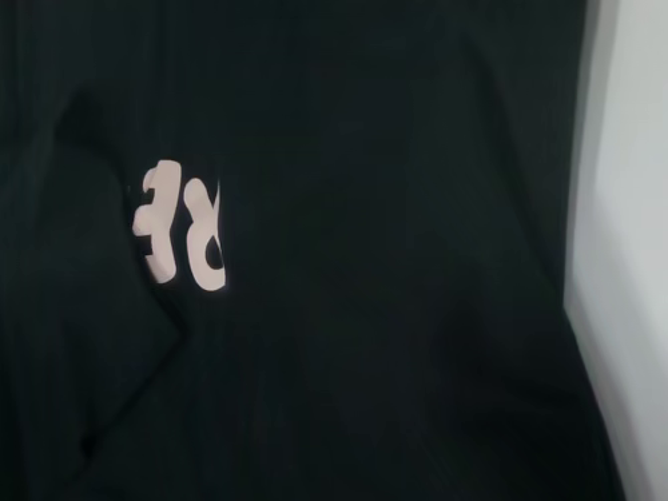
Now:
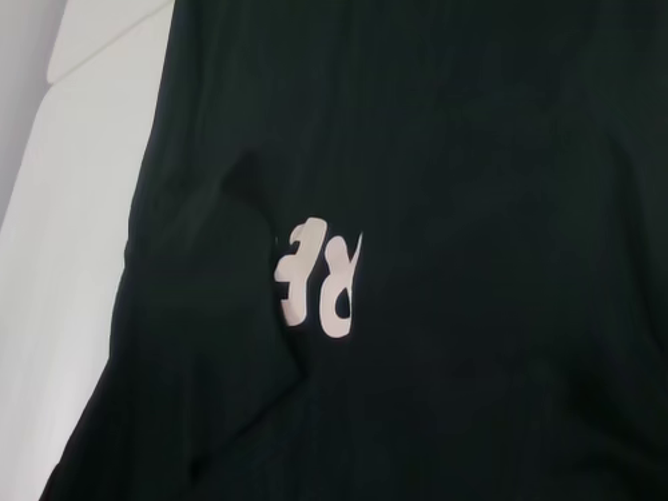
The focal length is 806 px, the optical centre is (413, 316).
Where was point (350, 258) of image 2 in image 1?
[212, 203]
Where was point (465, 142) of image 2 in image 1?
[315, 61]
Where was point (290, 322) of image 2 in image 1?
[159, 279]
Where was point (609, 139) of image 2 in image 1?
[467, 46]
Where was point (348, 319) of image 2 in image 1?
[221, 270]
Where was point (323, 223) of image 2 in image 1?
[177, 166]
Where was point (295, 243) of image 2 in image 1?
[150, 191]
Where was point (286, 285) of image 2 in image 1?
[148, 238]
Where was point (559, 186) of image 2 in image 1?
[421, 103]
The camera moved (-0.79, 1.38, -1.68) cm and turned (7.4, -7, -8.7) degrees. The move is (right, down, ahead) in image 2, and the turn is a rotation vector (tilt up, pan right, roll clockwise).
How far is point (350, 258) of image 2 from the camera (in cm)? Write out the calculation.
Same point in image 1: (212, 203)
Lens distortion: small
With the camera's turn undone = (212, 203) rotated by (-7.4, 7, 8.7) degrees = (326, 288)
Shift in y = 288 - 258 = 30 px
Pixels from centre = 288 - 316 = -28 px
Depth = (focal length × move down - pixels from centre × move ahead) / shift = (806 × 1.38 - (-28) × (-1.68)) / 30 = (1112.28 - 47.04) / 30 = 1065.24 / 30 = 35.5 cm
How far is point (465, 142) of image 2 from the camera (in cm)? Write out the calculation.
Same point in image 1: (315, 61)
Lens distortion: small
With the camera's turn undone = (315, 61) rotated by (-7.4, 7, 8.7) degrees = (446, 168)
Shift in y = 168 - 142 = 26 px
Pixels from centre = 168 - 316 = -148 px
Depth = (focal length × move down - pixels from centre × move ahead) / shift = (806 × 1.38 - (-148) × (-1.68)) / 26 = (1112.28 - 248.64) / 26 = 863.64 / 26 = 33.2 cm
